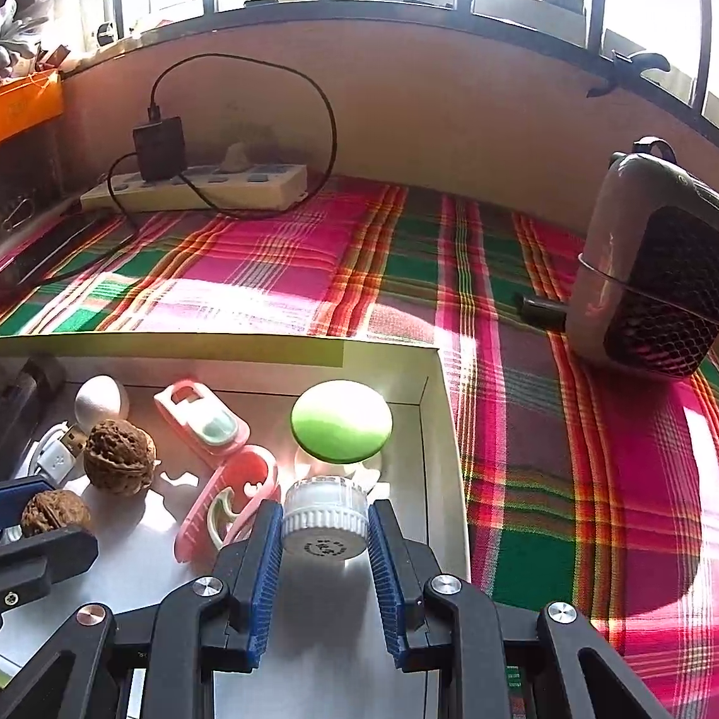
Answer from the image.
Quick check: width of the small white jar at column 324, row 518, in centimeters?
approx. 2.5 centimeters

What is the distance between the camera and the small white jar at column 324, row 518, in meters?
approx. 0.107 meters

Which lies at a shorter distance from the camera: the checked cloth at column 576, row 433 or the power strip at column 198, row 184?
the checked cloth

